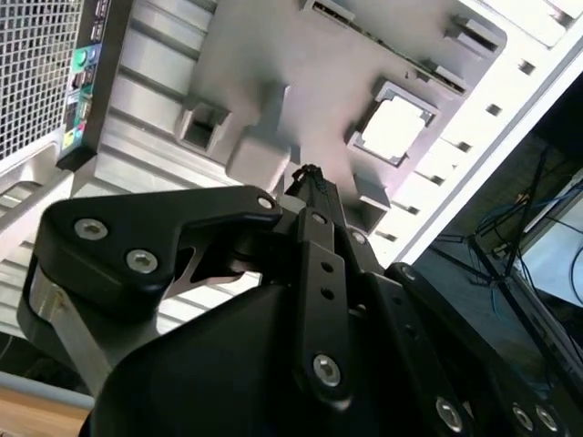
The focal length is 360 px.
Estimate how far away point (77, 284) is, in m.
0.072
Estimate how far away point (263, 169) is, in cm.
19.5
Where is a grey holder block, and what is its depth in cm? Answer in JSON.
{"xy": [201, 127], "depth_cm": 31.1}
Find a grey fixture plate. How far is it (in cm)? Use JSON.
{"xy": [261, 43], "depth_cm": 29.0}
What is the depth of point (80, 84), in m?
0.276
